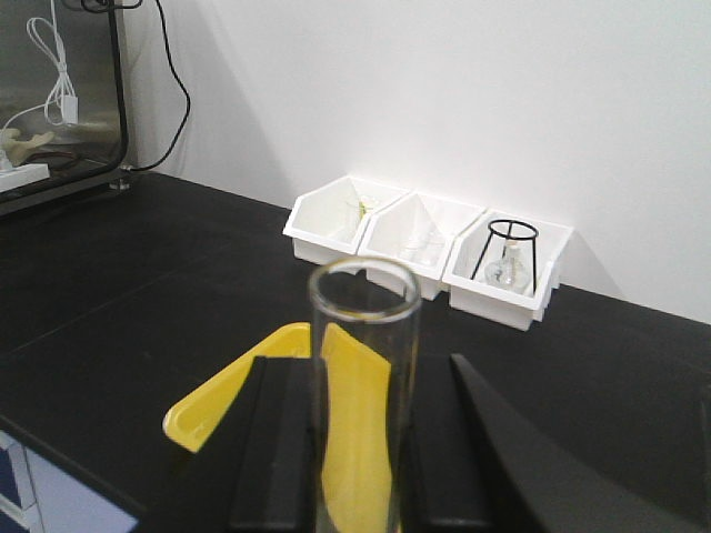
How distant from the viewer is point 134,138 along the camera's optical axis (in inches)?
53.47

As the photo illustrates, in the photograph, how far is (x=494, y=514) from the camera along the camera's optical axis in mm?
78

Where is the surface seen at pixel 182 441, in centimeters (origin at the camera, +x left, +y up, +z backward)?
(18.5, -20.5, -59.1)

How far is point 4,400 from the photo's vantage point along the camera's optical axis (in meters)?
0.670

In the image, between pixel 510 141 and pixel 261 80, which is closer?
pixel 510 141

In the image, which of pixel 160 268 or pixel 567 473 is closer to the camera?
pixel 567 473

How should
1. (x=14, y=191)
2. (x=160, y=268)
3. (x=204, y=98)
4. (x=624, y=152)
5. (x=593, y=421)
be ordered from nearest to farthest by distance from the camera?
1. (x=593, y=421)
2. (x=624, y=152)
3. (x=160, y=268)
4. (x=14, y=191)
5. (x=204, y=98)

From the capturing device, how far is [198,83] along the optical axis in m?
1.323

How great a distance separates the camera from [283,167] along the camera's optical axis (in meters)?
1.289

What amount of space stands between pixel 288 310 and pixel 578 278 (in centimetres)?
55.1

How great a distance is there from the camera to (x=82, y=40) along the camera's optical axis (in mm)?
1175

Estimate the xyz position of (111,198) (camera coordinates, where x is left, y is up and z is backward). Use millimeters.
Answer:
(577, 122, -1307)

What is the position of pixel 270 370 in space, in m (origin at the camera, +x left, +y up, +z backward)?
(0.017, -0.025, -0.112)

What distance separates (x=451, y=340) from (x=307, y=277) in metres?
0.299

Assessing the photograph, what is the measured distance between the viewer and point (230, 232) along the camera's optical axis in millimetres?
1167

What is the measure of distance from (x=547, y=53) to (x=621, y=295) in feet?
1.490

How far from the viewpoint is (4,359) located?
2.425 ft

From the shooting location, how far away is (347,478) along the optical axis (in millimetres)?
99

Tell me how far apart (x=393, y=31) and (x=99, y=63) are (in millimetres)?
656

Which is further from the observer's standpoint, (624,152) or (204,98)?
(204,98)

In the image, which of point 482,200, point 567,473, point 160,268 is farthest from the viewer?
point 482,200

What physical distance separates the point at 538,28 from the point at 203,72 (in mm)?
764

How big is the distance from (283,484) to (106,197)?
1371mm
